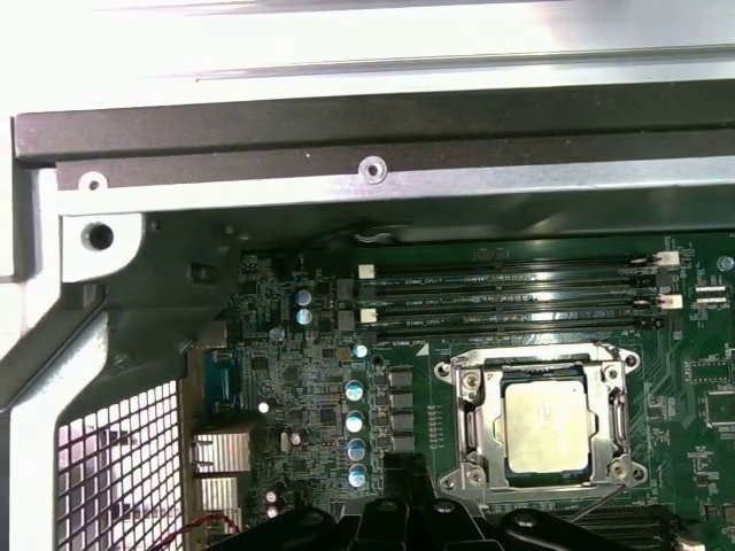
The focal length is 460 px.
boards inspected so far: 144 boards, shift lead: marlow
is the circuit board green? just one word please yes
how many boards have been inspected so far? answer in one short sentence 144 boards have been inspected so far.
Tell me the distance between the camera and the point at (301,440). 0.222 m
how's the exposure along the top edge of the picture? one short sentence it's overexposed, with the metal there washed out to nearly white.
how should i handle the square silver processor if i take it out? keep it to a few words hold it gently by the edges
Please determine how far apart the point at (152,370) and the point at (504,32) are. 0.251 m
